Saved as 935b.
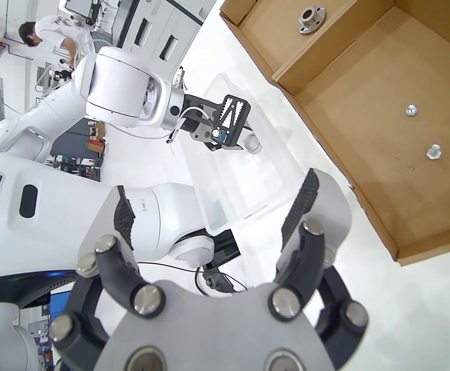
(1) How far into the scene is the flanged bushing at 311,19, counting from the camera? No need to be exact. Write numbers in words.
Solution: Thirty-one centimetres.
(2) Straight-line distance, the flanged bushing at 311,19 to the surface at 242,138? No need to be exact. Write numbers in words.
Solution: Twenty-seven centimetres.
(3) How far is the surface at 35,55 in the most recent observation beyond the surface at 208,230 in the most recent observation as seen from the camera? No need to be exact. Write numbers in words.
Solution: Three hundred twenty-seven centimetres.
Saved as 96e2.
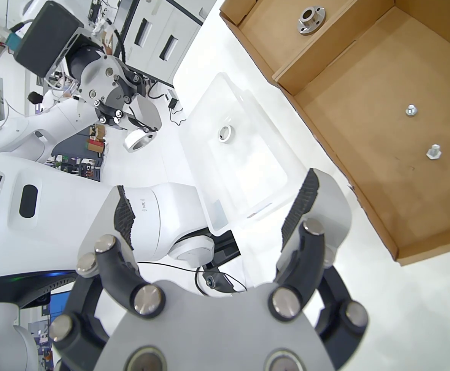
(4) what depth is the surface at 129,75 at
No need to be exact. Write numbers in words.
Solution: Twenty-three centimetres.
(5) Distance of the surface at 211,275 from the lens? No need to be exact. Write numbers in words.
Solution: Ninety-three centimetres.
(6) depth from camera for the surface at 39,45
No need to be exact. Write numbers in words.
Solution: Fourteen centimetres.
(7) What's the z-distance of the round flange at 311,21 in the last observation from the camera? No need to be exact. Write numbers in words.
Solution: Thirty-two centimetres.
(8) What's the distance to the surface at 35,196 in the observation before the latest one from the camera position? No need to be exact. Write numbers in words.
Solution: Thirty-two centimetres.
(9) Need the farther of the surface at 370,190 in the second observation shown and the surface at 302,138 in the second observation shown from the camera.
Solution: The surface at 302,138 in the second observation shown.
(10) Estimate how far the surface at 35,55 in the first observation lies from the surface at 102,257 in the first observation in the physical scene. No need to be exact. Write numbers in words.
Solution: Six hundred forty-seven centimetres.
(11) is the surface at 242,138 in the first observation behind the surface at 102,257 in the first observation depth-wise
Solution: Yes.
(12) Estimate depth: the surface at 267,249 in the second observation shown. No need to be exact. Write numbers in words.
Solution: Thirty-nine centimetres.
